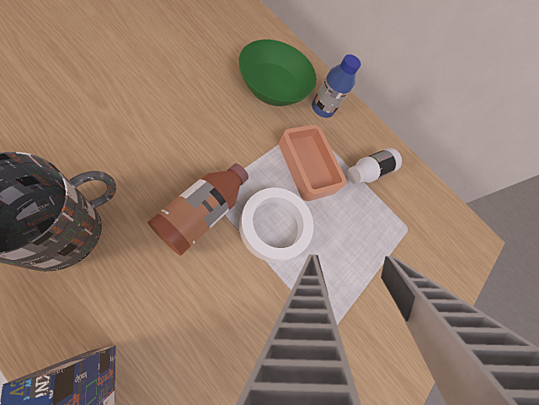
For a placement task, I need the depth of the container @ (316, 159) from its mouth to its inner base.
2.2 cm
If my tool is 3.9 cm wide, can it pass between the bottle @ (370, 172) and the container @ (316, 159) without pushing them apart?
no
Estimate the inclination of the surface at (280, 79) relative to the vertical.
90°
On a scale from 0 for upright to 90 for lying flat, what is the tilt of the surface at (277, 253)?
90°
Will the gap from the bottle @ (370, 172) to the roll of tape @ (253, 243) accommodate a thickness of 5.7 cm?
yes
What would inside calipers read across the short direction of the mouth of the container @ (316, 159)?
5.8 cm
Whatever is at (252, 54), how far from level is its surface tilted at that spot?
59°
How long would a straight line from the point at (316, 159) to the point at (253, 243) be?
19.4 cm
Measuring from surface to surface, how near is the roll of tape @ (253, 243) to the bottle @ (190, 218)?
1.3 cm
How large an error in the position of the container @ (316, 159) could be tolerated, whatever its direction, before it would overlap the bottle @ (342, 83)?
5.7 cm
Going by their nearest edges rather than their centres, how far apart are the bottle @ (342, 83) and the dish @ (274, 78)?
0.9 cm
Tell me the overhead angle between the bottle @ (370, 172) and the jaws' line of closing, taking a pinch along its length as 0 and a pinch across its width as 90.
29°
